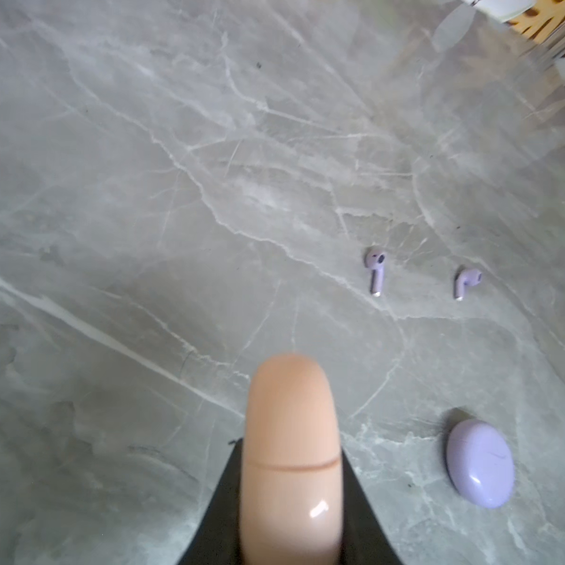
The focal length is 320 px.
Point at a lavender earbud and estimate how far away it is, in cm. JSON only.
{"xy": [376, 255], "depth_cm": 23.4}
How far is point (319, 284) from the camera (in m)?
0.218
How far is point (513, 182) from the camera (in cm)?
38.0
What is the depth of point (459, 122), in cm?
36.9
